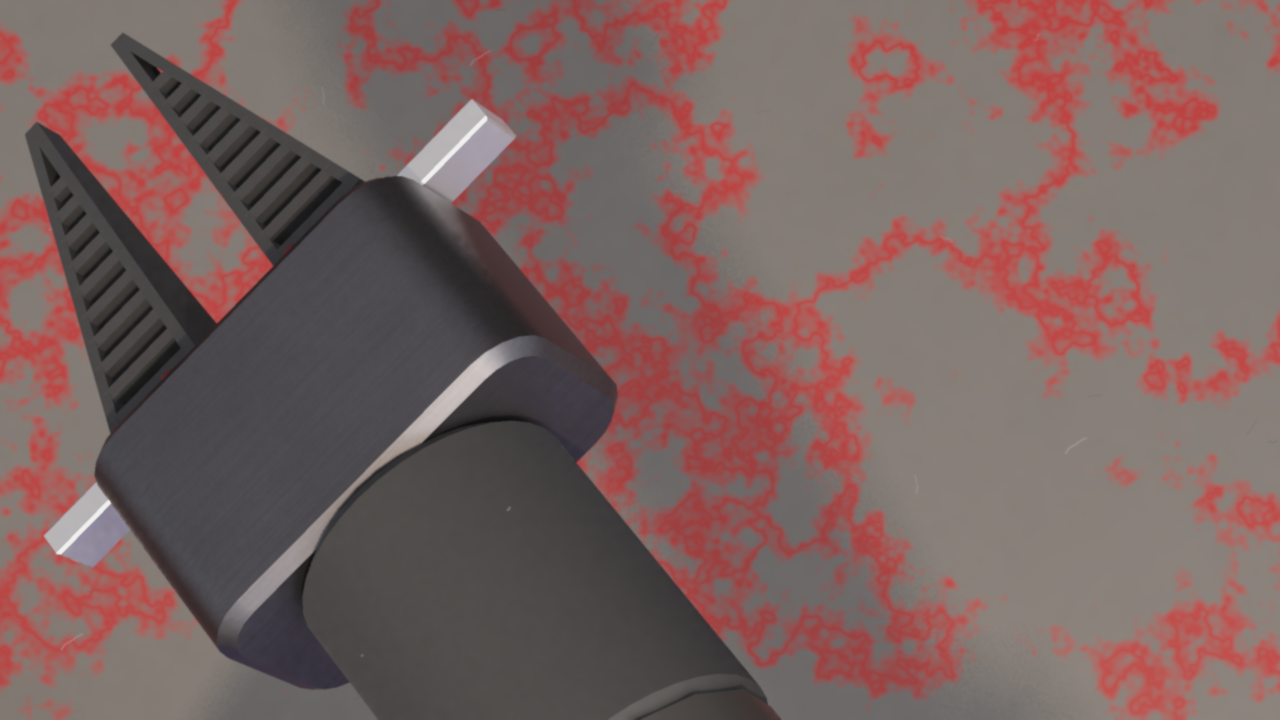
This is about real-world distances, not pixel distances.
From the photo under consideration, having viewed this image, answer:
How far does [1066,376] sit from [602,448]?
0.711ft

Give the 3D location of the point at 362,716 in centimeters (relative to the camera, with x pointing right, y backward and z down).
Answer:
(-12.6, -202.3, 16.2)

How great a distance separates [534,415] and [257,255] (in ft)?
4.08

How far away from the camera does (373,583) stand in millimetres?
806

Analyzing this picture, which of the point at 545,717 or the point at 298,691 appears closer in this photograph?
the point at 545,717

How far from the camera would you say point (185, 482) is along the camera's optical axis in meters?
0.83

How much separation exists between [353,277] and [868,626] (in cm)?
121.7

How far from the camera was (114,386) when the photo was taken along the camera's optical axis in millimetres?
865

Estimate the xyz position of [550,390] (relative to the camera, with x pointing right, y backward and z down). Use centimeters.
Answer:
(-1.7, -83.0, 0.6)

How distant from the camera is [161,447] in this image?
840 millimetres

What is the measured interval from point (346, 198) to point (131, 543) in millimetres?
1221

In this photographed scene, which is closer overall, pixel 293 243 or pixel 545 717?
pixel 545 717

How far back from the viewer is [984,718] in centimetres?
202.1

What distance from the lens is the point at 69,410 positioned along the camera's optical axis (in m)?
2.05

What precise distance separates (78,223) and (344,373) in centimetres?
8.8

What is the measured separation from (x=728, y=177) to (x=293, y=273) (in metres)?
1.24

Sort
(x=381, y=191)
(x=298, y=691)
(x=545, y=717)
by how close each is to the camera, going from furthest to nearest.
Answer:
(x=298, y=691)
(x=381, y=191)
(x=545, y=717)

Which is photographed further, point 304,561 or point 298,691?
point 298,691

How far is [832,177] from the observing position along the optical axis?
2071 millimetres

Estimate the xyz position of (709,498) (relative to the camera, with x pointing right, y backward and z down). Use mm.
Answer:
(32, -2042, 64)

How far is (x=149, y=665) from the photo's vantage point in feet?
6.65

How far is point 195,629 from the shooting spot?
2031 mm

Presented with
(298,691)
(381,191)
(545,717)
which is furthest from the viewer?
(298,691)
